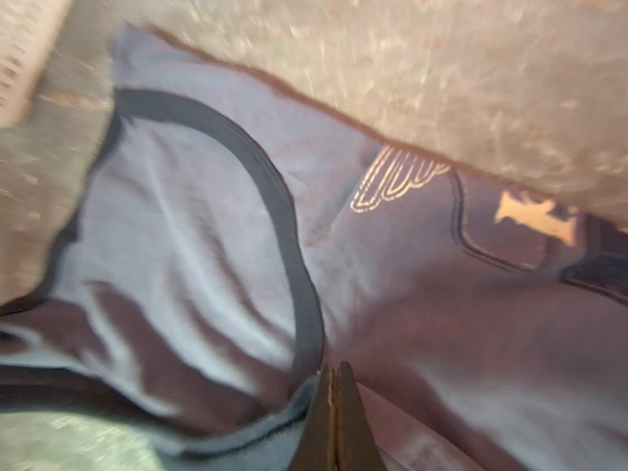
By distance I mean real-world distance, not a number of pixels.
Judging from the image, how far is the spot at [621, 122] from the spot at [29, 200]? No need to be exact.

Close to 0.40m.

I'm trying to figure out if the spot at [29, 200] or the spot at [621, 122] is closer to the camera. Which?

Looks like the spot at [621, 122].

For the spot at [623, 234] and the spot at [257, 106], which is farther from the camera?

It's the spot at [257, 106].

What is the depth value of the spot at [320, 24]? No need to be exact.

The camera is 0.18m from the spot at [320, 24].

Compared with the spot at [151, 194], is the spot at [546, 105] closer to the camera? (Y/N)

Y

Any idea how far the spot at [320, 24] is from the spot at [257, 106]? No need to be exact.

Straight line: 0.07m.

